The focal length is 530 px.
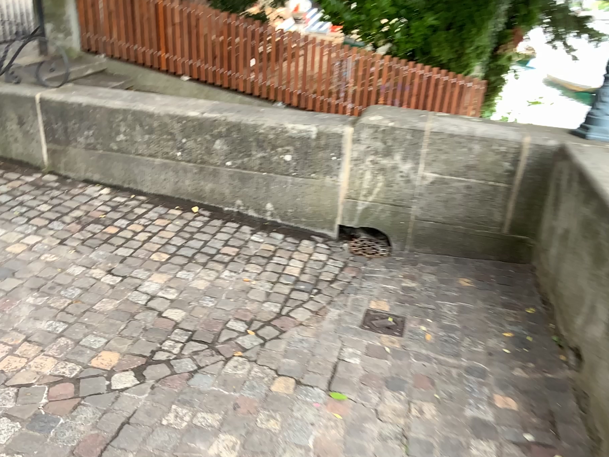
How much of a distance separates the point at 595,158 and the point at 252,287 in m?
1.84

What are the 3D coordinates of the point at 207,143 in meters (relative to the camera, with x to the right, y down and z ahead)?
(-0.64, -0.55, 3.49)

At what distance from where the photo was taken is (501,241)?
131 inches

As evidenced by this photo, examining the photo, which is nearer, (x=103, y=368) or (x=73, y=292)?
(x=103, y=368)

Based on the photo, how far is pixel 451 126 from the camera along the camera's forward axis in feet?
10.4

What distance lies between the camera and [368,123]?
3265mm

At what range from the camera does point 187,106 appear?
3.65 meters

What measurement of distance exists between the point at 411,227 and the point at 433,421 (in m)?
1.63

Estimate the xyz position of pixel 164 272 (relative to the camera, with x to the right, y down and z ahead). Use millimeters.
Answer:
(-739, 231, 2812)

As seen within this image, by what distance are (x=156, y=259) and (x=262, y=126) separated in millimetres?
1087

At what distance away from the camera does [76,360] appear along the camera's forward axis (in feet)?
6.88

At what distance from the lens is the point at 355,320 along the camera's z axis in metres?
2.59

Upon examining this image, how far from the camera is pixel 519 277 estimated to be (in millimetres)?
3167

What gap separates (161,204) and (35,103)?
1.12m

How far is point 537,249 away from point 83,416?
100 inches

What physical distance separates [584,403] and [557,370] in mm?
255

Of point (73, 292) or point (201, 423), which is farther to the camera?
point (73, 292)

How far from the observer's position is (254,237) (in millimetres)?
3355

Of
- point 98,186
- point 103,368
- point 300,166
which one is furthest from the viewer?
point 98,186

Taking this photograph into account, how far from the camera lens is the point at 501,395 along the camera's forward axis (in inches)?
84.3

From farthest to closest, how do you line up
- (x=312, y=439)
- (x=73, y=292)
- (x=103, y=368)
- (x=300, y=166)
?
(x=300, y=166)
(x=73, y=292)
(x=103, y=368)
(x=312, y=439)

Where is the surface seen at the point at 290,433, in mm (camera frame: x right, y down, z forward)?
(-50, 712, 1860)
